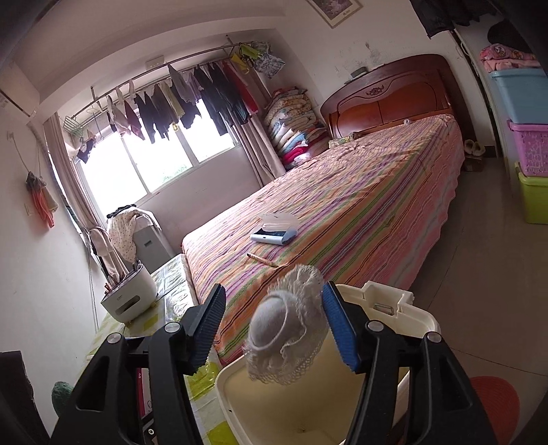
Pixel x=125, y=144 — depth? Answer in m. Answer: 2.17
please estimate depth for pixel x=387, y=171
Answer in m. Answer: 0.60
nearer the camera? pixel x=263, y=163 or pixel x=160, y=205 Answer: pixel x=160, y=205
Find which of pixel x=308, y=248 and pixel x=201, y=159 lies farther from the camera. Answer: pixel x=201, y=159
